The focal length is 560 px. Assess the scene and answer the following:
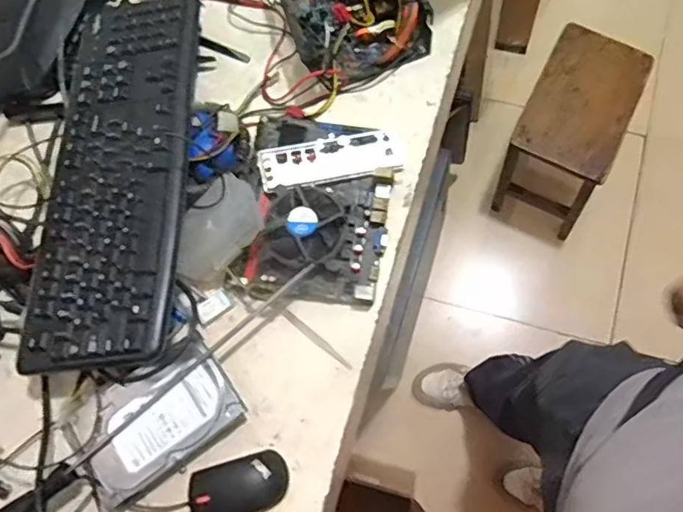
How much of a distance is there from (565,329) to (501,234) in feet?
0.984

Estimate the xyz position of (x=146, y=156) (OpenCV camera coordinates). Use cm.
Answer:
(-20.3, -10.8, 63.5)

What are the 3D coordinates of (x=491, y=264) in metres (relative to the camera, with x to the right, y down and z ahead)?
(0.411, 0.023, 1.476)

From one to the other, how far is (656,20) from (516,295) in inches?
37.16

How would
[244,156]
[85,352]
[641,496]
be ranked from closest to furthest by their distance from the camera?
[641,496] < [85,352] < [244,156]

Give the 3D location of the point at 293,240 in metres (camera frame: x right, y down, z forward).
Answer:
(-0.048, -0.017, 0.607)

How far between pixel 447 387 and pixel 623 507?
951 millimetres

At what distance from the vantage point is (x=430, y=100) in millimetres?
682

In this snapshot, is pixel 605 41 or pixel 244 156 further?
pixel 605 41

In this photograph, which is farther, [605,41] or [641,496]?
[605,41]

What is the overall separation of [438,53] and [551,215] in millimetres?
813

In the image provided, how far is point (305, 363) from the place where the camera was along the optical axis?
635mm

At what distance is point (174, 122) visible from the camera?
0.645 meters

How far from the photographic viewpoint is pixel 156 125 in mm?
644

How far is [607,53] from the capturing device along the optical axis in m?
1.081

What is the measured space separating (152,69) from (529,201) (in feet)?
3.129

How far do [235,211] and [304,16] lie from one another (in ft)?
0.843

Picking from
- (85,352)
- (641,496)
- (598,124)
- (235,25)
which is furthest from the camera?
(598,124)

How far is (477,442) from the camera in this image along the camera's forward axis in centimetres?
129.5

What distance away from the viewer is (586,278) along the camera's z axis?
4.496ft

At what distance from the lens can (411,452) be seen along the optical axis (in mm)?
1330

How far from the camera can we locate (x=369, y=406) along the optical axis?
1351mm

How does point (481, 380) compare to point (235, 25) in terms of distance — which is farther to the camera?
point (481, 380)
